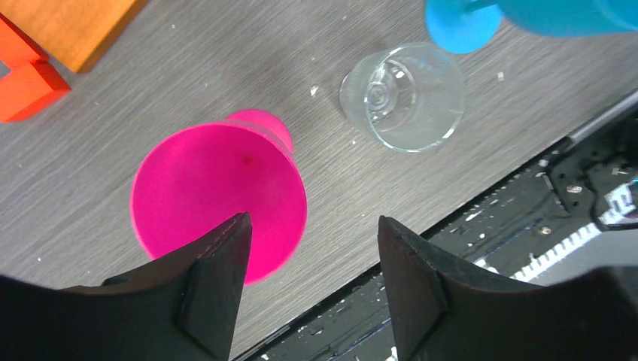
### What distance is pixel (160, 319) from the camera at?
That's 6.6 cm.

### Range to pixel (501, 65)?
The depth is 31.5 cm.

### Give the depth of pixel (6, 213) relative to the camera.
30.2 cm from the camera.

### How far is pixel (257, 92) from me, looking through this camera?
Roughly 29.7 cm from the viewpoint.

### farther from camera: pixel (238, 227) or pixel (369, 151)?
Pixel (369, 151), by depth.

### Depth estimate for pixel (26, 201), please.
It's about 30.1 cm away.

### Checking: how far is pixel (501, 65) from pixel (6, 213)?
It comes to 49.3 cm.

